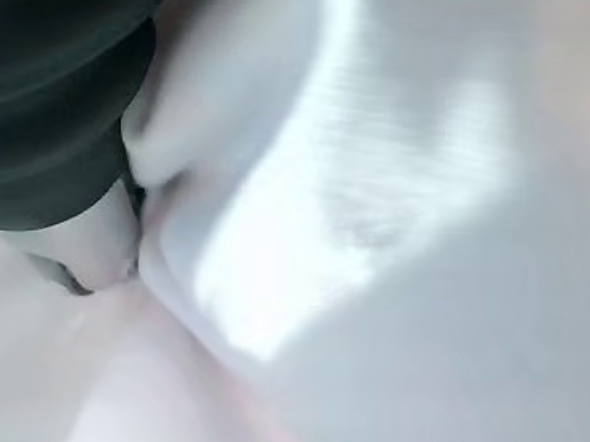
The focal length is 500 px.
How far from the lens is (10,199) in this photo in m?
0.066

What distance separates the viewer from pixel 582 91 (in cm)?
9.2

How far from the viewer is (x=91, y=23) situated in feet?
0.188

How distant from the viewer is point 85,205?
6.9 centimetres

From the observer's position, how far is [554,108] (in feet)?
0.296

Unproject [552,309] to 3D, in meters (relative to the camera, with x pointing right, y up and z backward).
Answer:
(0.046, -0.016, -0.098)

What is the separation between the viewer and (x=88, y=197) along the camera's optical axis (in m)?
0.069

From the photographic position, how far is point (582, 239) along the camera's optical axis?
0.315 ft

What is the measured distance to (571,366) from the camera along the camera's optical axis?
4.03 inches

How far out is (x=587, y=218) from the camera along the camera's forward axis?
0.095 m
